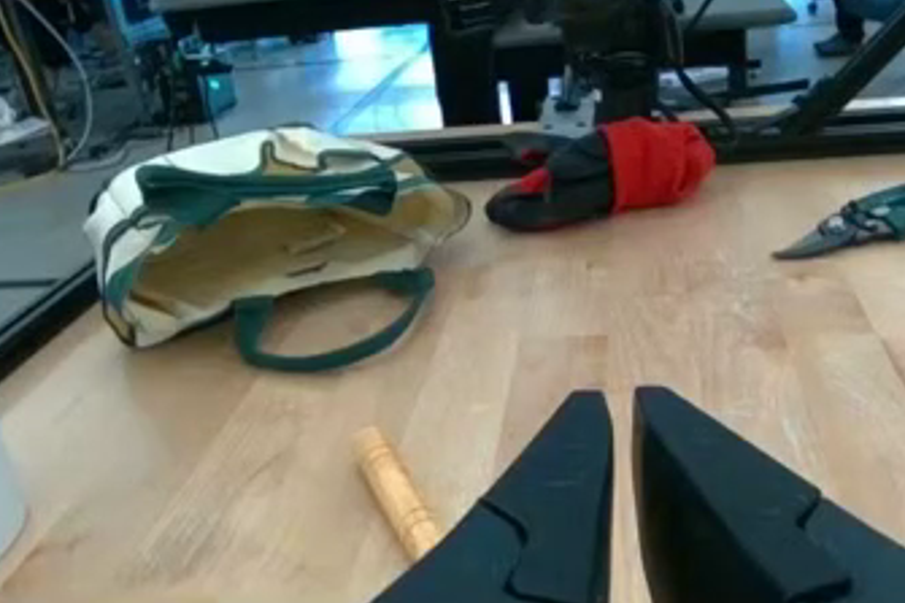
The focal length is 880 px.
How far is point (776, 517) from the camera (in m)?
0.071
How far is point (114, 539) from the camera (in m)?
0.362
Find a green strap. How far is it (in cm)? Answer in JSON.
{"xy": [409, 282], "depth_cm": 56.0}
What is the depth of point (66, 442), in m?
0.433
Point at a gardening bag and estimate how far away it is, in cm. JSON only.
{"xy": [266, 214], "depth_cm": 53.2}
